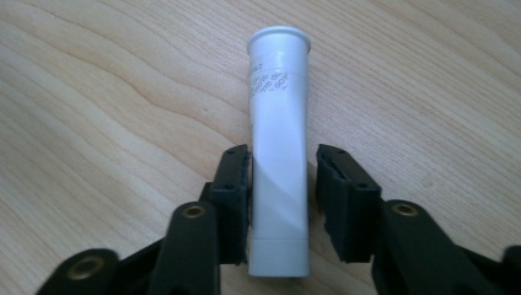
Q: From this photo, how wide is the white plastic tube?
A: 0.018 m
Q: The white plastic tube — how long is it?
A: 0.088 m
